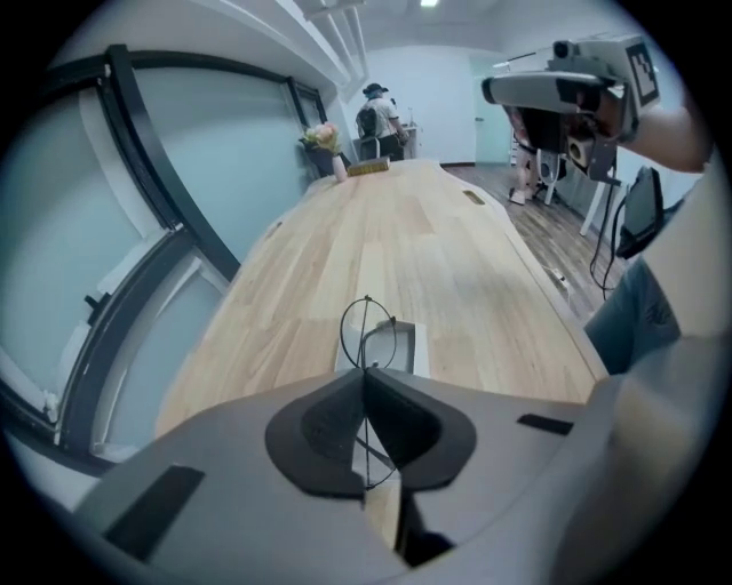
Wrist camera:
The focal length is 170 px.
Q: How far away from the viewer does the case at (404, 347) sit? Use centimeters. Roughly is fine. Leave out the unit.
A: 19
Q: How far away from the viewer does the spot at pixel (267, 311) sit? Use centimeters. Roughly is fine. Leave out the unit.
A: 29
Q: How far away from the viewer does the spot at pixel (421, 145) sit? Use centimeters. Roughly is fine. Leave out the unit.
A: 273
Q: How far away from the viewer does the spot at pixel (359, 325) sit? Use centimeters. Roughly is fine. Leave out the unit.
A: 23
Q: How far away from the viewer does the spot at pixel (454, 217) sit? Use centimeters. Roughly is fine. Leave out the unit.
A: 36
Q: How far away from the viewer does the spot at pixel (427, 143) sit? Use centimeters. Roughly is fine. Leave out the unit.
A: 269
